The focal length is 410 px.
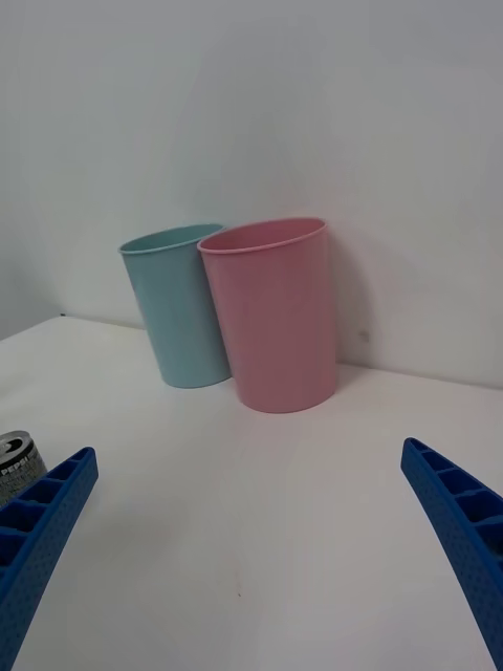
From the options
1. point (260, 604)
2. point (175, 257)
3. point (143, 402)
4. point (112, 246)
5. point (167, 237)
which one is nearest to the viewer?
point (260, 604)

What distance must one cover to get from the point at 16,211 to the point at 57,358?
1.540ft

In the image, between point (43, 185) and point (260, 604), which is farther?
point (43, 185)

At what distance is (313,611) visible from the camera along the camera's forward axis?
0.31 meters

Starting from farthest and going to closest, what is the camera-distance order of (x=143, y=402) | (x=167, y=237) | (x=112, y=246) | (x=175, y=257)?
(x=112, y=246), (x=167, y=237), (x=143, y=402), (x=175, y=257)

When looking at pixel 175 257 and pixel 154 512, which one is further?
pixel 175 257

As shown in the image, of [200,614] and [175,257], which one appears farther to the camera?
[175,257]

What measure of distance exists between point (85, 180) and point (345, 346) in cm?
62.0

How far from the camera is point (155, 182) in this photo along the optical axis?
0.72 m

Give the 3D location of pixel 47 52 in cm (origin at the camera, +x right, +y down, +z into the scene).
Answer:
(-36.2, -51.9, 73.8)

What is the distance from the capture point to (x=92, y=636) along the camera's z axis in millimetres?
318

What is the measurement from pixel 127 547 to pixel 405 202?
483mm

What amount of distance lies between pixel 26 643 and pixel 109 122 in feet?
2.44

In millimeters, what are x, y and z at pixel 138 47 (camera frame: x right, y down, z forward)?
(-164, -440, 615)

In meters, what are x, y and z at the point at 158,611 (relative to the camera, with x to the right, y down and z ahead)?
(-0.071, 0.220, 0.328)

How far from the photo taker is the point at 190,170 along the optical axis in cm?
65.9

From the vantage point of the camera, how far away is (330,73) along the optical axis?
18.68 inches

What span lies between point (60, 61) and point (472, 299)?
0.79 metres

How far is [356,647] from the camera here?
280 mm

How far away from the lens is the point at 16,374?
82.4cm

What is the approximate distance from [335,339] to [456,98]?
0.34 m

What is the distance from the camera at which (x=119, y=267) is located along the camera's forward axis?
0.89 m

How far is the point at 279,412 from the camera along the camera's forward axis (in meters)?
0.55
